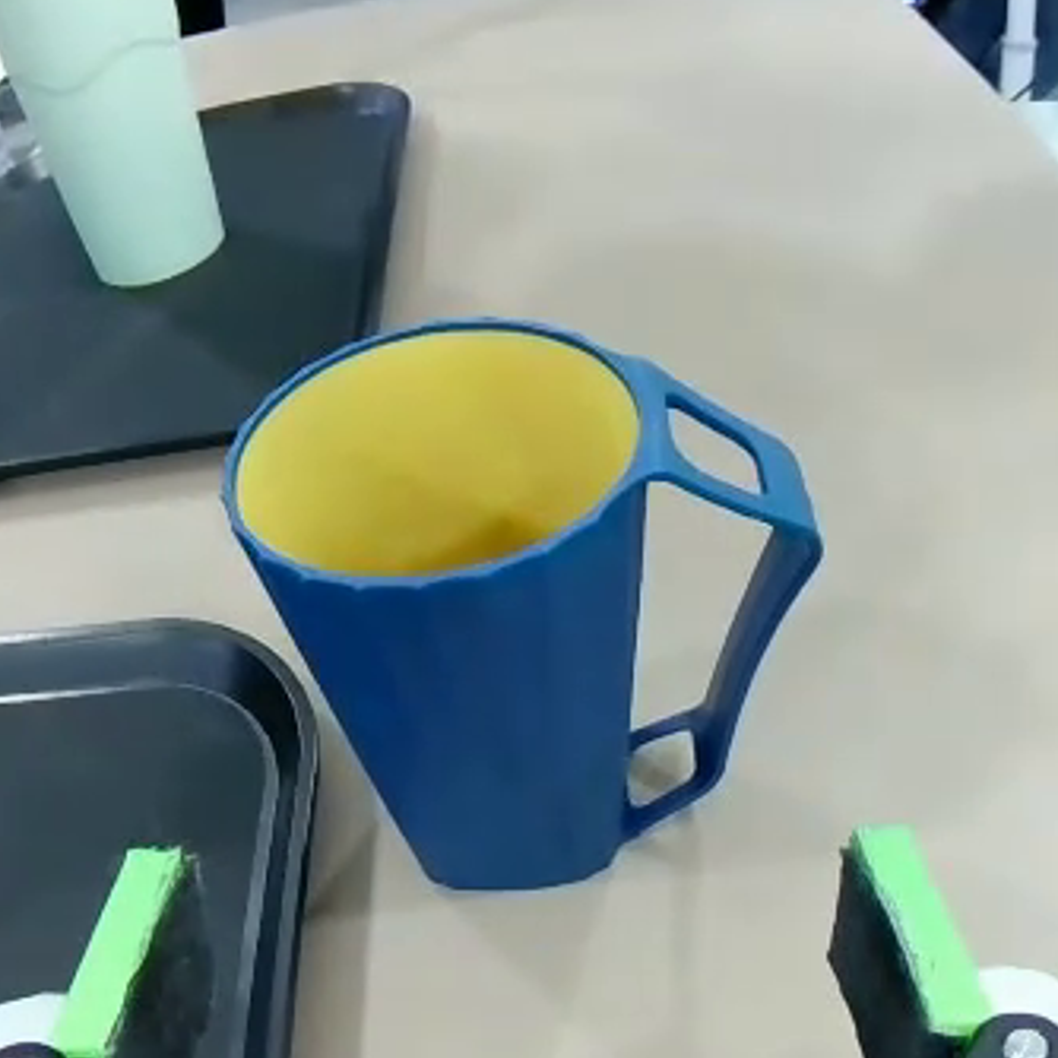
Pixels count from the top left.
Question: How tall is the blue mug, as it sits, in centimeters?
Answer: Approx. 11.6 centimeters.

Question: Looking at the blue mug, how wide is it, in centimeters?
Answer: Approx. 9.9 centimeters.

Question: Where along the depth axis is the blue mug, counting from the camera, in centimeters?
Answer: Approx. 25.7 centimeters.

